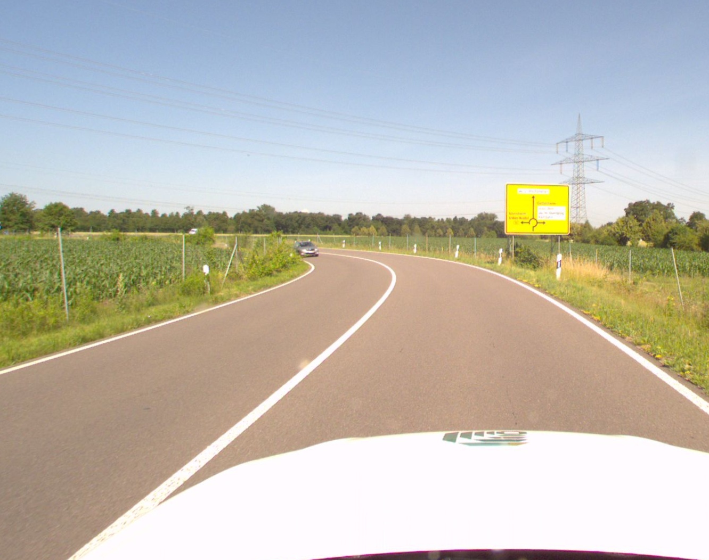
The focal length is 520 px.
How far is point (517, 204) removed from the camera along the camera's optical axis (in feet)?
83.4

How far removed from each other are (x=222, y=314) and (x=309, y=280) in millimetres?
10386

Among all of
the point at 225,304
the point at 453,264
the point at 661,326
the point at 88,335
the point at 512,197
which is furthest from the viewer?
the point at 453,264

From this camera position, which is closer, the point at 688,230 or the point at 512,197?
the point at 512,197

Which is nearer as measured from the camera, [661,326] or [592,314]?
[661,326]

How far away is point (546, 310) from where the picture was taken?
400 inches

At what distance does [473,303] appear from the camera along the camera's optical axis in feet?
39.5

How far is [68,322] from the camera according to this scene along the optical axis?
38.9 feet

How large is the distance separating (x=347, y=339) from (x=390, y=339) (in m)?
0.71

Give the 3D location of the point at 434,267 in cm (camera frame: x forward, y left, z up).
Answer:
(2743, -443, 65)

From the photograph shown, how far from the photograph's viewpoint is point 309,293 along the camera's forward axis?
16895mm

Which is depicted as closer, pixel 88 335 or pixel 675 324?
pixel 675 324

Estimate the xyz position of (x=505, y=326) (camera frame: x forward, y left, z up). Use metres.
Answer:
(8.78, -2.67, -0.81)

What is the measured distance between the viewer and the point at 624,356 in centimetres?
610

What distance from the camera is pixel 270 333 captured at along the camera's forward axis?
9.42m

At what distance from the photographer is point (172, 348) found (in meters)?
8.85

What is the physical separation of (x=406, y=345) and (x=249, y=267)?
17.2 meters

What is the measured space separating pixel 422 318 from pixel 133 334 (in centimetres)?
520

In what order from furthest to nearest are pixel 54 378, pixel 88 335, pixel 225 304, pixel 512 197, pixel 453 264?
pixel 453 264
pixel 512 197
pixel 225 304
pixel 88 335
pixel 54 378

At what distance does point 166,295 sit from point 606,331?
12506 mm

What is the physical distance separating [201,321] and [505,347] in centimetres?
703

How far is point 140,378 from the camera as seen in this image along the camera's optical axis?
6.93 metres

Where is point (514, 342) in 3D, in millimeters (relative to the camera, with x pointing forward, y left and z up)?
(7455, -2402, -924)
